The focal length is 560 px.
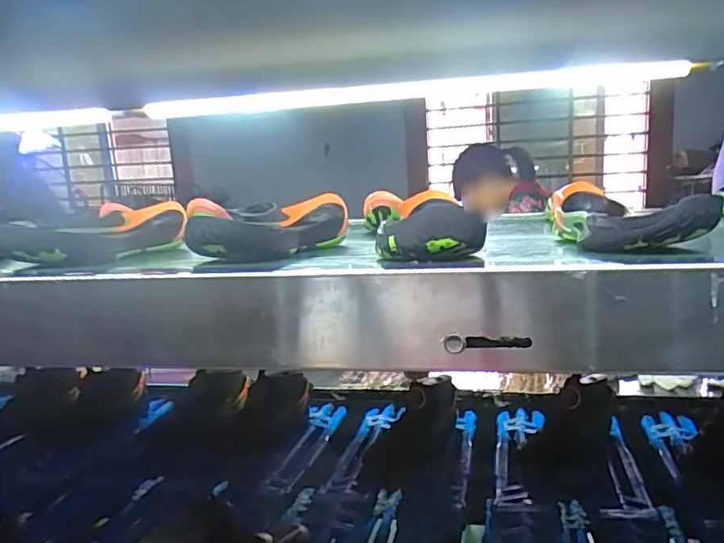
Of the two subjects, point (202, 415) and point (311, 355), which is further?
point (202, 415)

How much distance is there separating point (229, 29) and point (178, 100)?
0.35m

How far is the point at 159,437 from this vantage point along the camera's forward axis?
3.973 ft

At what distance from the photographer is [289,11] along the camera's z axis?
2.888 feet

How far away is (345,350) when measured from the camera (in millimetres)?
443

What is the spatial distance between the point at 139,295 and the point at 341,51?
2.299 feet

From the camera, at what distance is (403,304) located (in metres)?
0.43

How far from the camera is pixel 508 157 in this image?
2.14 m

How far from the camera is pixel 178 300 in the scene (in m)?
0.47

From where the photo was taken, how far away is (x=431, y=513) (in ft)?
4.08

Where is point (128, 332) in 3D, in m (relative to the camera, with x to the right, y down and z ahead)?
(-0.192, 0.052, 0.479)

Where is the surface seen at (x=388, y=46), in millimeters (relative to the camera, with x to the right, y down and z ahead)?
(48, -393, 1013)

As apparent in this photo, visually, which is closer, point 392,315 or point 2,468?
point 392,315

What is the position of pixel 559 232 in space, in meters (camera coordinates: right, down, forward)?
(0.223, -0.043, 0.616)

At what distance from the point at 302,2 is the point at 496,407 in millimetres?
880

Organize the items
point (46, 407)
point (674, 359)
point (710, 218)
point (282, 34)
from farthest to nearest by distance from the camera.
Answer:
point (46, 407) → point (282, 34) → point (710, 218) → point (674, 359)

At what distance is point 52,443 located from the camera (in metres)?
1.26

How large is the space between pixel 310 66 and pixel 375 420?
0.73 meters

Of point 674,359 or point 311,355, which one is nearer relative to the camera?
point 674,359

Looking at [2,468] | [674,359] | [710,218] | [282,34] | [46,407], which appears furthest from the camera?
[46,407]

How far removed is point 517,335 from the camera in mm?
403

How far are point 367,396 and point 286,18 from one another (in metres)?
0.81

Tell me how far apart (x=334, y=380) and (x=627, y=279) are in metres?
1.03
